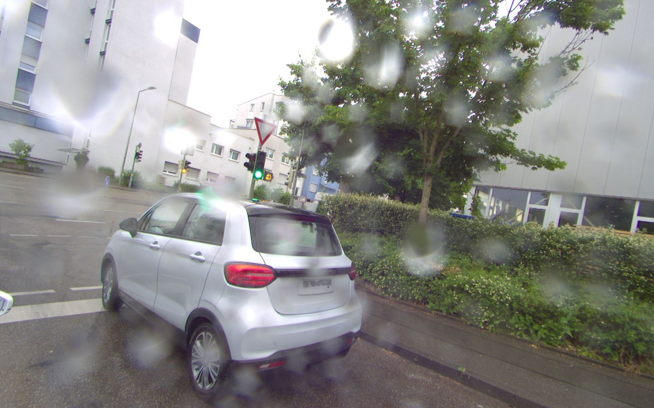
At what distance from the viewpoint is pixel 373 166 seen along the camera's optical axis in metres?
15.1

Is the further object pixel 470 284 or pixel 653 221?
pixel 653 221

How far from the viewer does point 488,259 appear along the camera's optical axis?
7.49m

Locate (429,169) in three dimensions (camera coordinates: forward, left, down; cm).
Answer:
(808, -243, -101)

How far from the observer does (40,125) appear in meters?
30.0

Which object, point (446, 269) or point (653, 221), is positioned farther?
point (653, 221)

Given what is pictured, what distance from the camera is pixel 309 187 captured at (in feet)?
178

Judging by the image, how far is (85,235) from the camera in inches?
373

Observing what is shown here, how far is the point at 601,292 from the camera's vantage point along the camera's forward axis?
18.9ft

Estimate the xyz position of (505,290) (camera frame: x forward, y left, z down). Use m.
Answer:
(5.35, -2.82, 1.19)

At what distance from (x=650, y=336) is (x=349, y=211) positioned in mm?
7393

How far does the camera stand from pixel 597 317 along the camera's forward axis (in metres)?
4.72

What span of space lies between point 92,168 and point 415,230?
31.2 m

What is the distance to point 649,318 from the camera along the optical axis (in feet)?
14.7

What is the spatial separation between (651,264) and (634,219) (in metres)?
9.69

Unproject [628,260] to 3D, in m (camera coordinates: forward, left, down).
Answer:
(5.59, -4.99, 0.76)

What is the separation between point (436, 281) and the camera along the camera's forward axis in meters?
6.34

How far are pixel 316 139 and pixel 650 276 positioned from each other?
13.0 m

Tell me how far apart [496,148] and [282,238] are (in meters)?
5.51

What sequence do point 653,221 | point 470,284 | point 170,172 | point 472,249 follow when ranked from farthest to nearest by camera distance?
point 170,172 → point 653,221 → point 472,249 → point 470,284

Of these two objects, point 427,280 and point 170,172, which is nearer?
point 427,280

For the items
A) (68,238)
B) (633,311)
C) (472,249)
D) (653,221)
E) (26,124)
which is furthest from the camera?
(26,124)

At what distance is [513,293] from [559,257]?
5.94 ft
